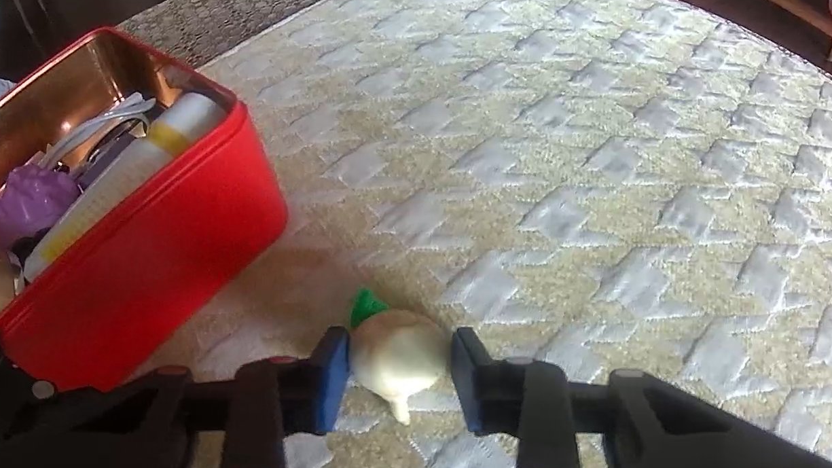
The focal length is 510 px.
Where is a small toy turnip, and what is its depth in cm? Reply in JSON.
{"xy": [398, 358], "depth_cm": 13.4}
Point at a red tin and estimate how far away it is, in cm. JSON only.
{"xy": [142, 261], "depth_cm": 16.2}
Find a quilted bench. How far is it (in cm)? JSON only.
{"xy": [617, 164], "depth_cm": 21.7}
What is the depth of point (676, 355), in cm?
15.6
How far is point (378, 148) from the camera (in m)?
0.242
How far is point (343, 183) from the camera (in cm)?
23.0
